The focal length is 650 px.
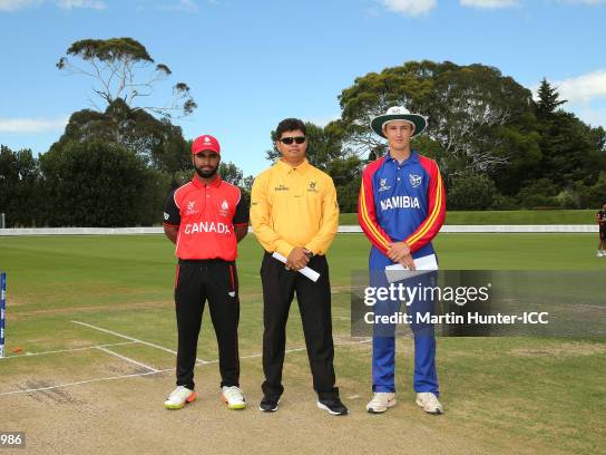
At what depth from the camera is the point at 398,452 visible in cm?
412

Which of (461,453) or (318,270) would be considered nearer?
(461,453)

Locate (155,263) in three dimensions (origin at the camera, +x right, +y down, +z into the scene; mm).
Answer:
(-4689, 1150, 20564)

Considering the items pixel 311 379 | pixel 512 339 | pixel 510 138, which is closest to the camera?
pixel 311 379

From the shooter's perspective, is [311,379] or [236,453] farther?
[311,379]

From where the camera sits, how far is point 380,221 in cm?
526

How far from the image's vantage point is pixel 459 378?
6.07 m

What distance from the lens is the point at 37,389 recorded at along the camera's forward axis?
5.59 m

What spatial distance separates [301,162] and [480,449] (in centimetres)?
250

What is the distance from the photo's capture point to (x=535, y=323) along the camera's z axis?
893 cm

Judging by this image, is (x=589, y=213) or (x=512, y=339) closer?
(x=512, y=339)

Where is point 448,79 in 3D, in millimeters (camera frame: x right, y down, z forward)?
(15166, -15406, 68202)

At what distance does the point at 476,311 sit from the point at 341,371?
1.42 metres

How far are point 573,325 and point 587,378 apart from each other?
10.5 feet

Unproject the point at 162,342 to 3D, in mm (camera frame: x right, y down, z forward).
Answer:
(-1680, 1374, 7717)

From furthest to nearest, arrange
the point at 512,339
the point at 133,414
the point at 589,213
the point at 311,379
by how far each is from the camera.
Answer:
the point at 589,213 → the point at 512,339 → the point at 311,379 → the point at 133,414

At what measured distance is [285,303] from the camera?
5127 mm

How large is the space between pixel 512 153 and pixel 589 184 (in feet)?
26.0

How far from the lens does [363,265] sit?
1937cm

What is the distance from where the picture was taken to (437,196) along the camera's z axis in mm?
5219

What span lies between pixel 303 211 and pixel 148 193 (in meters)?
58.4

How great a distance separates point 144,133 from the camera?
70533 millimetres

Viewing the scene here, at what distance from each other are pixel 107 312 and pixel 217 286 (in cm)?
565
